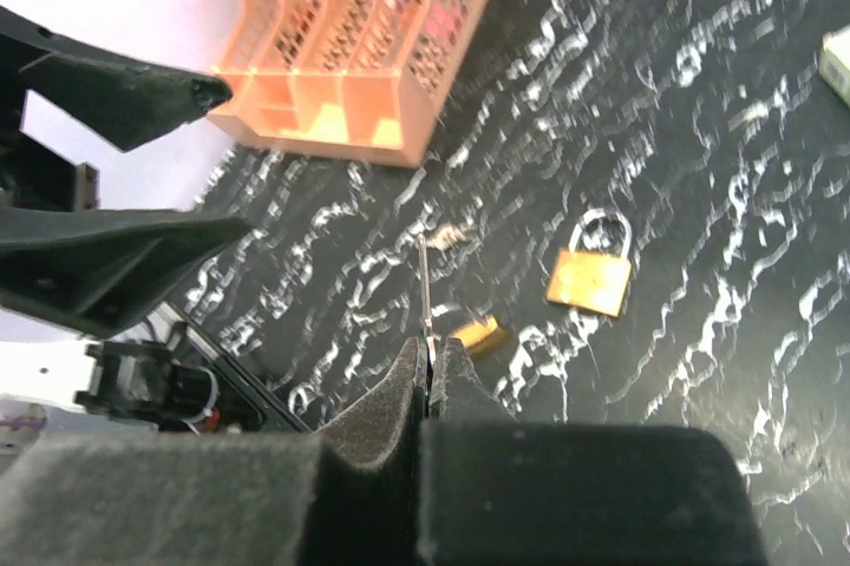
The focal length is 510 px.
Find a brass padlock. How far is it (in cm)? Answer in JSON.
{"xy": [590, 276], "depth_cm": 46.2}
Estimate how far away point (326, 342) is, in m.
0.580
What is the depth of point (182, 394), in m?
0.559
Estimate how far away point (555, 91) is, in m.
0.564
